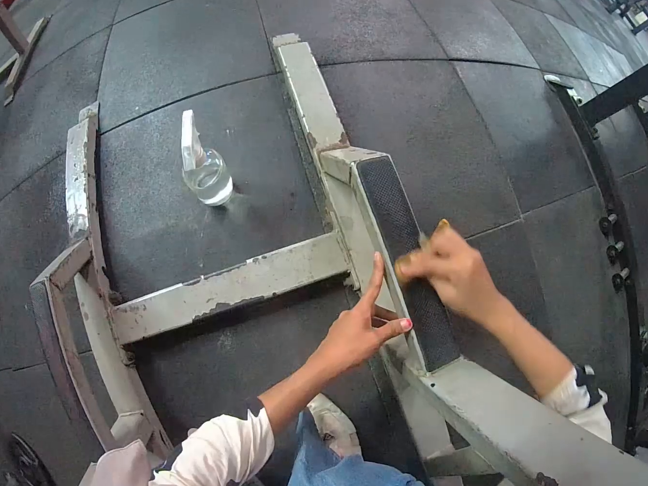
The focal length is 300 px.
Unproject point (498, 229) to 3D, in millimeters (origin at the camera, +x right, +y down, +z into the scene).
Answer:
(417, -35, 627)

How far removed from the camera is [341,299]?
0.545 m

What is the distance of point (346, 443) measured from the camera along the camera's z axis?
47.1 centimetres

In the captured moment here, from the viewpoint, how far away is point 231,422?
0.255 meters

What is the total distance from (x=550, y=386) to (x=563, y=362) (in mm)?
34

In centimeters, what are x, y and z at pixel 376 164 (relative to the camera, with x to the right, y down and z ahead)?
(6.9, -10.5, 38.8)

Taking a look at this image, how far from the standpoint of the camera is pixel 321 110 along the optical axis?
55.7 centimetres

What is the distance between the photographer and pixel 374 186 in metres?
0.383

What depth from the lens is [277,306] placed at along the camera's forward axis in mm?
519

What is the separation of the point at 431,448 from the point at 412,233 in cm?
46.0

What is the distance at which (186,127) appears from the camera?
36.5 centimetres

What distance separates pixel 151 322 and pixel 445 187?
2.165 ft

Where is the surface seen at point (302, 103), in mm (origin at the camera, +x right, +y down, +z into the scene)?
(-48, -284, 558)

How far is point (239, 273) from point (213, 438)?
0.983 ft

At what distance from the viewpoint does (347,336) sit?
335 millimetres

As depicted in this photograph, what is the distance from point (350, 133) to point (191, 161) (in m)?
0.354

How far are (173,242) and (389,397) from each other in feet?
1.715

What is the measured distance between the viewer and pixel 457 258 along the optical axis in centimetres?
30.9
